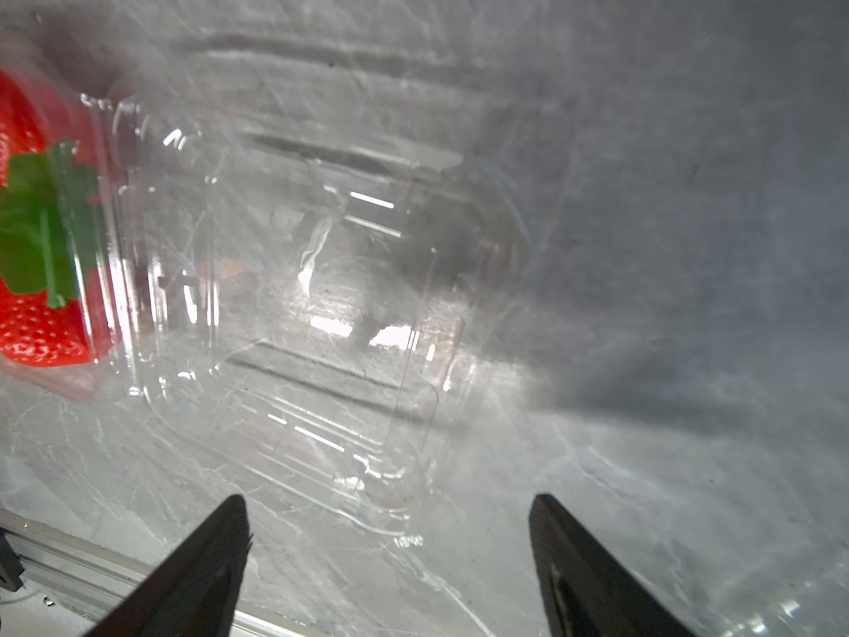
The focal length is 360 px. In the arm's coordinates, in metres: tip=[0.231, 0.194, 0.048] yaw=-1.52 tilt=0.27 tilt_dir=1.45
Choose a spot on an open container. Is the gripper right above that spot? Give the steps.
Open container: pixel (310, 309)
Where the gripper would land: (419, 417)
Gap right in the picture ≈ -0.039 m
Gap up in the picture ≈ 0.036 m
Picture right, in the arm's axes = (cos(yaw), sin(yaw)) = (cos(-1.52), sin(-1.52)) = (0.051, -0.999)
Picture up, in the arm's axes = (-sin(yaw), cos(yaw)) = (0.999, 0.051)
Move = gap right × picture right + gap up × picture up = -0.039 × (0.051, -0.999) + 0.036 × (0.999, 0.051) = (0.034, 0.041) m
New position = tip + move = (0.231, 0.194) + (0.034, 0.041) = (0.265, 0.235) m
Length of the move = √(0.034² + 0.041²) = 0.053 m
Lined up (within 0.02 m)? 0.053 ≥ 0.02, so no
